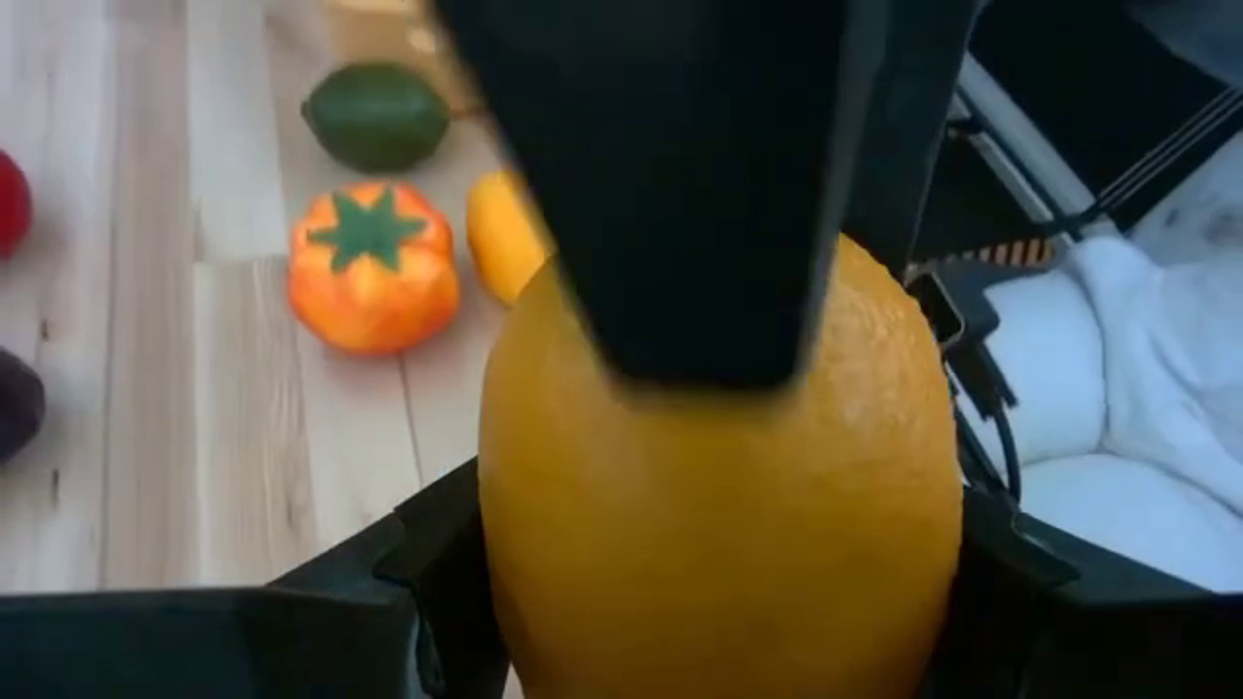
Which has the larger depth value, the red tomato @ (14, 187) or the dark purple round vegetable?
The red tomato
What width must the gripper clear to close on the red-orange tomato @ (373, 274), in centimetres?
About 7 cm
Let me know the depth of the red-orange tomato @ (373, 274). I need it in centimetres.
About 26 cm
how far between the red-orange tomato @ (373, 274) and the red tomato @ (14, 187)
I need it in centimetres.
About 17 cm
